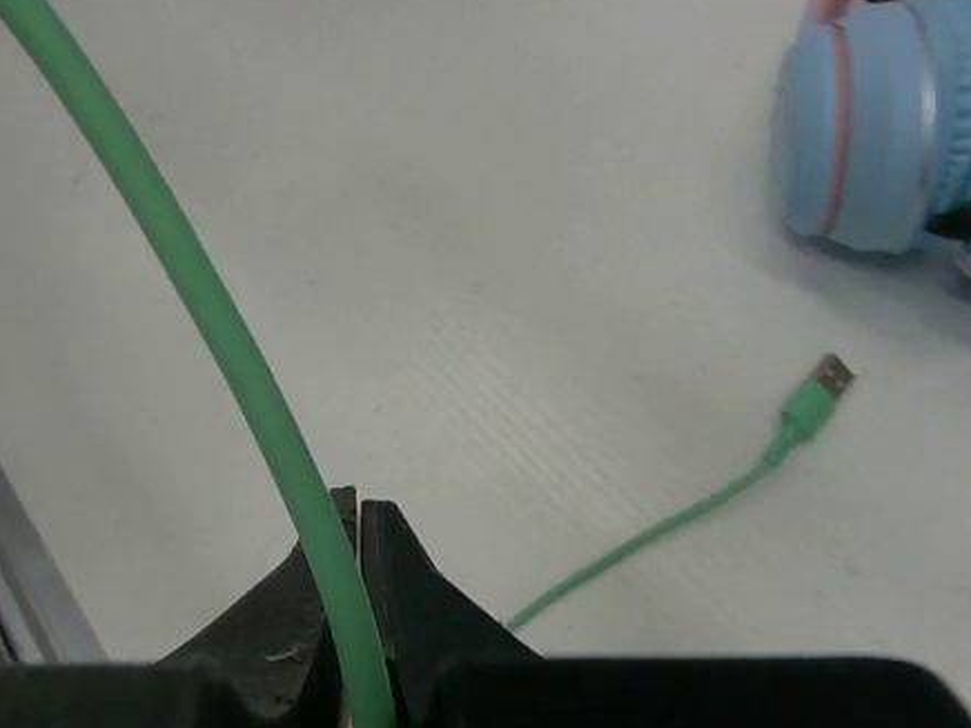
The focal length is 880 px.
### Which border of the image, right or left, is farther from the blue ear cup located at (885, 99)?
left

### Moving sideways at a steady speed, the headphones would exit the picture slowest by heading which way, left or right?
left

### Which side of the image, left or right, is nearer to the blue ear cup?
right

